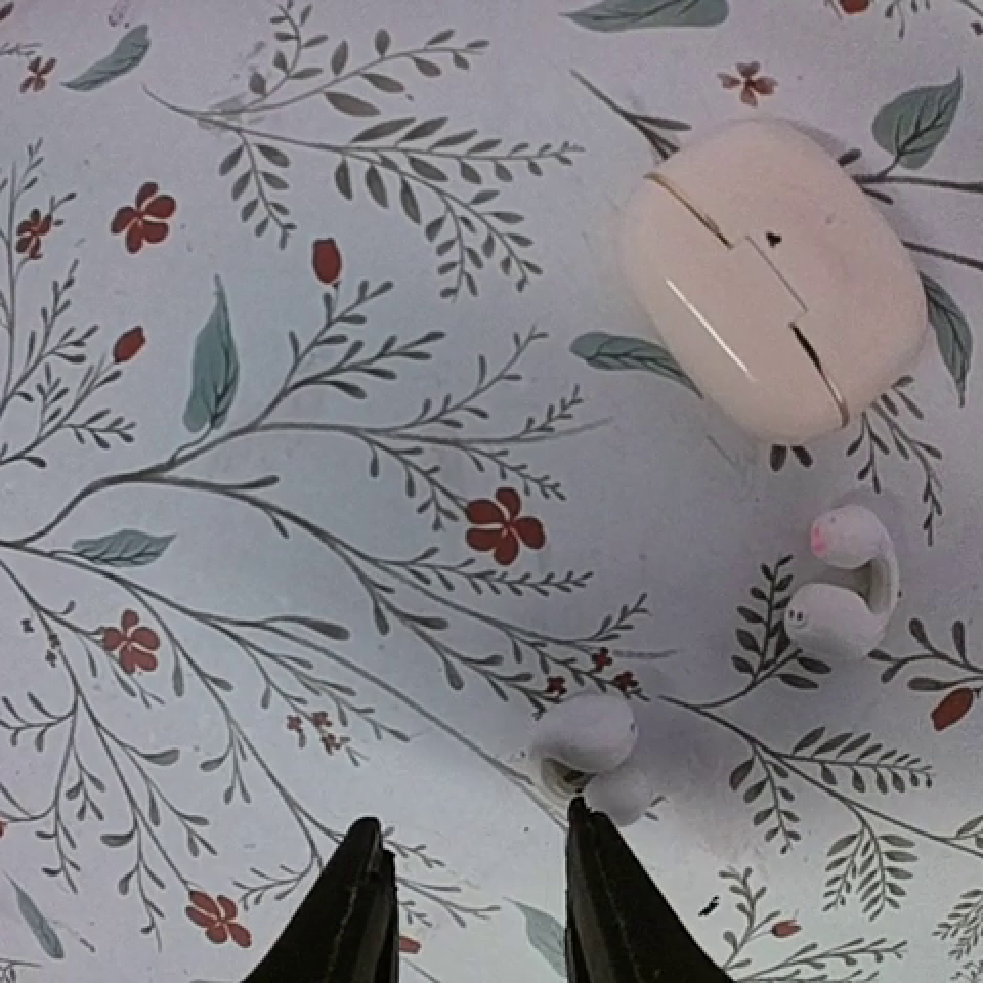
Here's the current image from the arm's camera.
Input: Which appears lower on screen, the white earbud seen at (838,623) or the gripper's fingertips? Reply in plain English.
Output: The gripper's fingertips are lower in the 2D image.
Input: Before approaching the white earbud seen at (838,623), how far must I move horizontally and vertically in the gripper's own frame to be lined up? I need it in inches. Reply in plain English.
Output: To line the gripper up with the white earbud seen at (838,623) in its own frame, it should move 2.4 inches to the right and 0.8 inches up.
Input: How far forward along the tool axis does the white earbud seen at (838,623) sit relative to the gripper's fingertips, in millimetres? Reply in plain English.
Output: In the gripper's forward direction, the gap from the tips to the white earbud seen at (838,623) measures 24 millimetres.
